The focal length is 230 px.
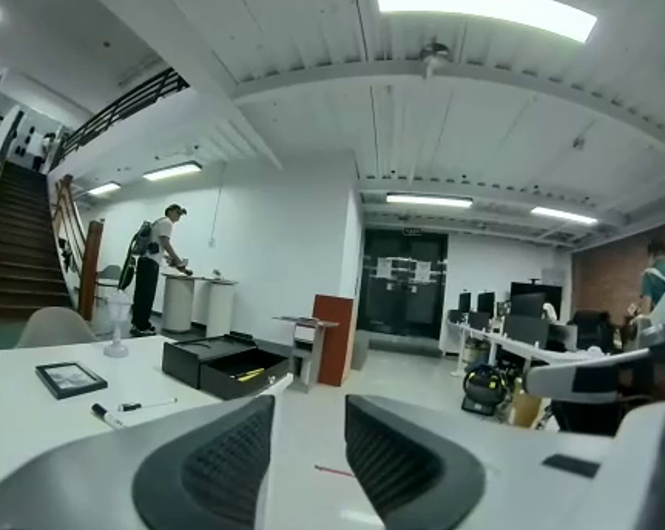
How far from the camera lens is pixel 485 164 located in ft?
9.241

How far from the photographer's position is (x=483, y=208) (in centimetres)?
413.2

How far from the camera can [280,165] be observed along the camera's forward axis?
306.7 centimetres

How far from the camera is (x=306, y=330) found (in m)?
2.284

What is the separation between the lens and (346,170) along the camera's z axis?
9.806 feet

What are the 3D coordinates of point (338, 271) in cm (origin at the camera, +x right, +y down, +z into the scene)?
(7.4, 8.2, 277.3)

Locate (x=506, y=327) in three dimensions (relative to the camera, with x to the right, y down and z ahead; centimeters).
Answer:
(194.9, 65.8, 224.3)

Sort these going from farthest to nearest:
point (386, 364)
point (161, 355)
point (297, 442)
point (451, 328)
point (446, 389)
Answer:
1. point (451, 328)
2. point (386, 364)
3. point (446, 389)
4. point (297, 442)
5. point (161, 355)

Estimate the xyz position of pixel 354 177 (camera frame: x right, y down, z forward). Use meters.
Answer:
(0.317, -1.249, 3.266)

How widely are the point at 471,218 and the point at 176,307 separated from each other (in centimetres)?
528.2

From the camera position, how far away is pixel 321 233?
9.480 ft

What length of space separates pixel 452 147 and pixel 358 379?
10.436ft

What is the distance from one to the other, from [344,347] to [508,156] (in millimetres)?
3149

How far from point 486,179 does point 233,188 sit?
3813 millimetres

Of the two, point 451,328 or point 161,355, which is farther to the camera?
point 451,328

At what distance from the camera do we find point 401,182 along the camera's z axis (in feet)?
11.572

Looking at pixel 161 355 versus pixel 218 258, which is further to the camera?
pixel 218 258

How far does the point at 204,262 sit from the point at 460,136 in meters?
3.753

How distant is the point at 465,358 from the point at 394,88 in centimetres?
399.3

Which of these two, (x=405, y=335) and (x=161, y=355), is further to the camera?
(x=405, y=335)

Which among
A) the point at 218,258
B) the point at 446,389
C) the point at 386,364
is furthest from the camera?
the point at 386,364

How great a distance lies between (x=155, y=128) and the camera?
215.0 cm

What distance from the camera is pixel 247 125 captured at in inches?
88.91
